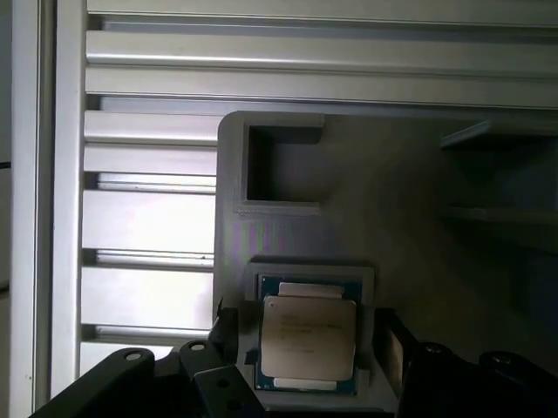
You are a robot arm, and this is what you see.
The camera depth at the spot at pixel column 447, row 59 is 16.9 cm.
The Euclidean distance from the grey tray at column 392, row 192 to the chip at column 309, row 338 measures 7.8 cm.
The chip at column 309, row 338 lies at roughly 15.3 cm from the camera.
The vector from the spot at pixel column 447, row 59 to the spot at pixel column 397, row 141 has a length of 5.0 cm.
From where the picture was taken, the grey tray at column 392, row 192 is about 16.5 cm away.
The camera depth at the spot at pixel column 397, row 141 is 16.5 cm.
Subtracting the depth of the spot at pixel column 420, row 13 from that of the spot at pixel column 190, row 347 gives -6.1 cm.
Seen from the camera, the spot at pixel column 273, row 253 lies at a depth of 16.6 cm.
